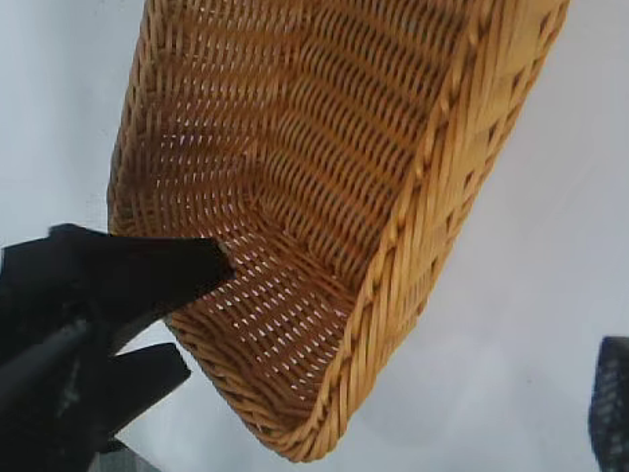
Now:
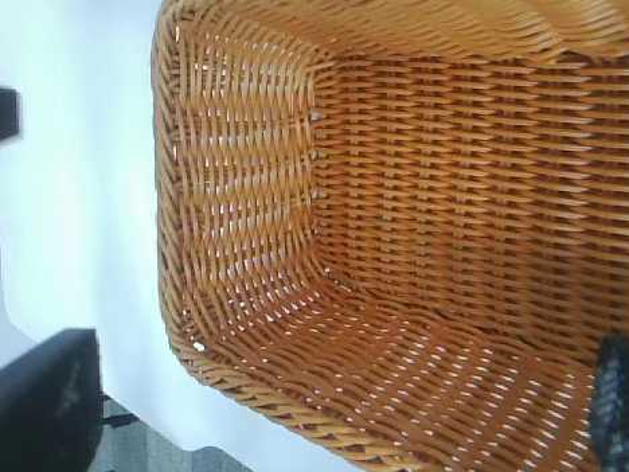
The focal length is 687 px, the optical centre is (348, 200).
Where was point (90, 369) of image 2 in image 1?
on the gripper
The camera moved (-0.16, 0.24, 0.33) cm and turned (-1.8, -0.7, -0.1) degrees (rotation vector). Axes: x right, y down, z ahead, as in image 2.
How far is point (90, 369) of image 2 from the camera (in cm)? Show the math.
Match in image 1: it moves with the camera, so can't triangulate
Estimated depth ~ 11.6 cm
